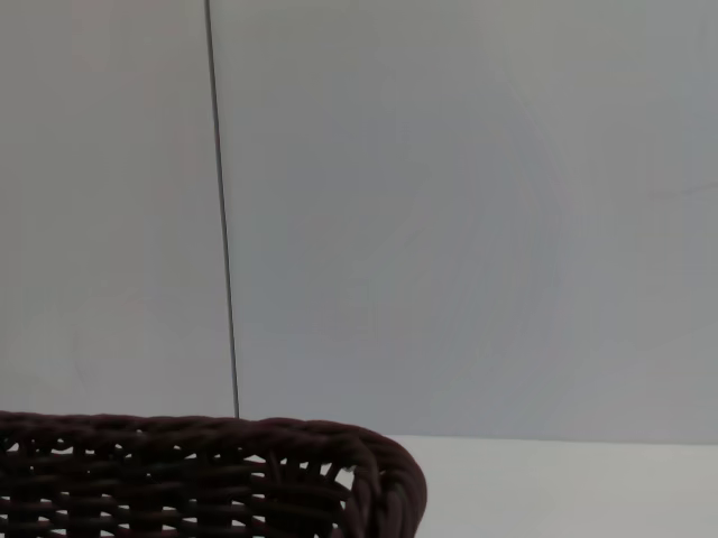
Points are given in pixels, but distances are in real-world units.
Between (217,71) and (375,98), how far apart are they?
0.376 feet

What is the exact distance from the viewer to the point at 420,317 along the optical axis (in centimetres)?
49.4

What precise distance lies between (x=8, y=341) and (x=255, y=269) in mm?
209

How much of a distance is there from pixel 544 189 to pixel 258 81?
0.698ft

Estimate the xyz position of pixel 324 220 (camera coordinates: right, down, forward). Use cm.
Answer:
(-3.0, -3.7, 49.0)

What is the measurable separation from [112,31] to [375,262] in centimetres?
25.0

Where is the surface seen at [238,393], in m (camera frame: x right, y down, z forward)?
(-0.098, 0.095, 0.523)

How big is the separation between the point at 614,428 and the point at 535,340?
0.086 meters

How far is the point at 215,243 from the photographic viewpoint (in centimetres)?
50.7

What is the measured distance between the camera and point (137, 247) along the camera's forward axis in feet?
1.690

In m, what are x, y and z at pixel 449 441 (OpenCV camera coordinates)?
(0.062, 0.127, 0.508)

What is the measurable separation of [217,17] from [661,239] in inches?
13.39

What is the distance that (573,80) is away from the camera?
0.448m

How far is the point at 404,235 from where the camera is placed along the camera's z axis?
48.4 cm

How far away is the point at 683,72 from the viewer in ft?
1.435

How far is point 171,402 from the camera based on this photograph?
1.739 feet

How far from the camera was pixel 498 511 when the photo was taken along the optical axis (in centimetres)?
44.7

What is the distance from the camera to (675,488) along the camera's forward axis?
18.04 inches
